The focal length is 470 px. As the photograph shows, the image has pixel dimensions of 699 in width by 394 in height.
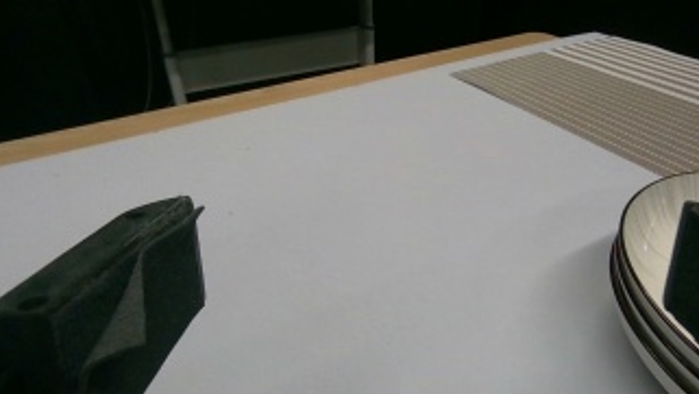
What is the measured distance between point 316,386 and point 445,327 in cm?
6.7

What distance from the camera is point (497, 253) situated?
0.271m

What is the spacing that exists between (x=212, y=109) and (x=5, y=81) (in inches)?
53.01

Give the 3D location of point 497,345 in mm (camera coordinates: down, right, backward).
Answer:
(70, 70, -218)

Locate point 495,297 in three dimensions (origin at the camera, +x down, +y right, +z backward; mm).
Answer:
(52, 77, -243)

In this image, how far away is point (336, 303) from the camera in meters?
0.245

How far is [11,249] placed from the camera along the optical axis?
29.4cm

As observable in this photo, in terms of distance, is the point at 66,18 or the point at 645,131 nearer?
the point at 645,131

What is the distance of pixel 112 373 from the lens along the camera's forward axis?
6.6cm

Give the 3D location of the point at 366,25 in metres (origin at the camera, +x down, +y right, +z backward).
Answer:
(-0.661, 0.069, -1.807)

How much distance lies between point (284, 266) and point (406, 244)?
72 mm

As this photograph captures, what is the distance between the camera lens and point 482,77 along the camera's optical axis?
50.7 centimetres

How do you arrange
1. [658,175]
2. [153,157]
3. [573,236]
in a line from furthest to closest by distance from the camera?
1. [153,157]
2. [658,175]
3. [573,236]

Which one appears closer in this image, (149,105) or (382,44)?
(149,105)

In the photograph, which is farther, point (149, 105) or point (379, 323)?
point (149, 105)

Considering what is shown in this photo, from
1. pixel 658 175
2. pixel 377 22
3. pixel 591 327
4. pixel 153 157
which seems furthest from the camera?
pixel 377 22

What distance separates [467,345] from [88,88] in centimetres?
159.6

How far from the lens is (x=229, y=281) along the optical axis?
10.29 inches

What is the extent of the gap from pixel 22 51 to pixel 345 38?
102.7 centimetres

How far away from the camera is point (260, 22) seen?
1685mm

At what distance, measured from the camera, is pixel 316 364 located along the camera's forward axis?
214 mm

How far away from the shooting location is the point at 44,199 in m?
0.339

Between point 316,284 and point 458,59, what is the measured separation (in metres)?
0.428
